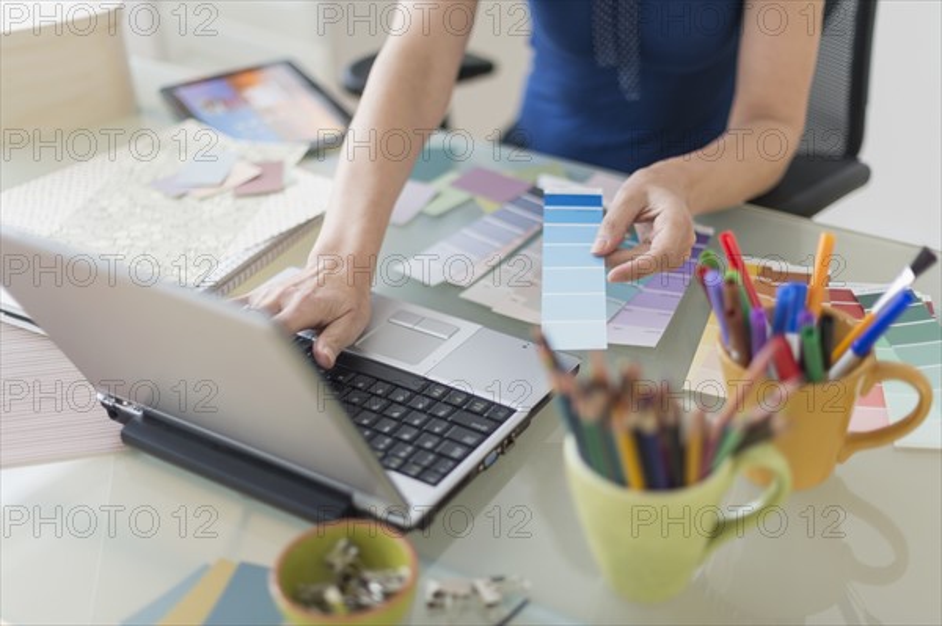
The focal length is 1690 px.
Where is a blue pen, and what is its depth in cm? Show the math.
Pixel: (872, 334)
Opposite edges: (831, 378), (911, 292)
Apparent span = √((911 − 831)² + (378 − 292)²) = 117 px
Physical span ≈ 7.2 cm
Distance from the camera = focal length × physical span / apparent span = 1690 × 7.2 / 117 = 104.0 cm
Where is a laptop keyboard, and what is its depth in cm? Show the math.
Pixel: (410, 414)
Opposite edges: (295, 342), (478, 446)
Apparent span = √((478 − 295)² + (446 − 342)²) = 210 px
Physical span ≈ 14.3 cm
Distance from the camera = focal length × physical span / apparent span = 1690 × 14.3 / 210 = 115.1 cm
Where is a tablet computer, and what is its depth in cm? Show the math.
Pixel: (262, 105)
Opposite edges: (160, 91), (349, 116)
Apparent span = √((349 − 160)² + (116 − 91)²) = 191 px
Physical span ≈ 18.7 cm
Distance from the camera = focal length × physical span / apparent span = 1690 × 18.7 / 191 = 165.5 cm
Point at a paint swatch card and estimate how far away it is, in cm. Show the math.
Pixel: (573, 270)
Opposite edges: (570, 189), (576, 349)
Apparent span = √((576 − 570)² + (349 − 189)²) = 160 px
Physical span ≈ 12.2 cm
Distance from the camera = focal length × physical span / apparent span = 1690 × 12.2 / 160 = 128.9 cm
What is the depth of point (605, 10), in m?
1.62
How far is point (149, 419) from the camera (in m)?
1.17
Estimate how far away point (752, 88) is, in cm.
145.8
